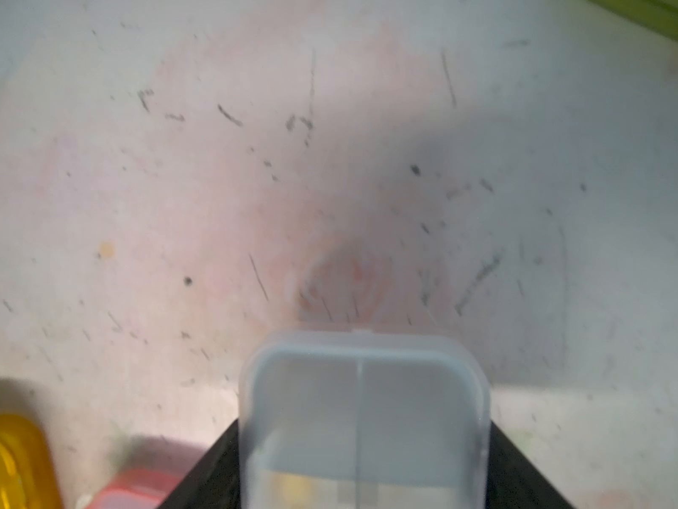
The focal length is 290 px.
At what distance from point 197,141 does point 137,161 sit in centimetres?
2.4

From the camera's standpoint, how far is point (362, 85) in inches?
4.09

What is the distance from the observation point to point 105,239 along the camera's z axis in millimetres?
115

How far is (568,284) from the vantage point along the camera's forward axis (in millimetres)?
105

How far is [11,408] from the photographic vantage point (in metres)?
0.124

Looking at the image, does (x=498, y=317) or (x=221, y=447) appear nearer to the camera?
(x=221, y=447)

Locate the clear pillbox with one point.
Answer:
(364, 418)

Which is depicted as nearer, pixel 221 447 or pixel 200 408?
pixel 221 447

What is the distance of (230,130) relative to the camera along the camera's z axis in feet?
0.355

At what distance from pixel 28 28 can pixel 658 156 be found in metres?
0.231

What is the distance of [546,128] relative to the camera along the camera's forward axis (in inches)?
3.98

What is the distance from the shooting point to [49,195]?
0.114m

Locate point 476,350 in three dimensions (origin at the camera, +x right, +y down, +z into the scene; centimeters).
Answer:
(5.5, 3.6, 11.0)

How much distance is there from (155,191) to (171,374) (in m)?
0.068

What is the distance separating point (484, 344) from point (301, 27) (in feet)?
0.423

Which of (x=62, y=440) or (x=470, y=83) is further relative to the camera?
(x=62, y=440)

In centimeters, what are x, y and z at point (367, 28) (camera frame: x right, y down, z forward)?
(1.0, -7.4, 10.2)

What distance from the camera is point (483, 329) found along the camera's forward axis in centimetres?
10.9
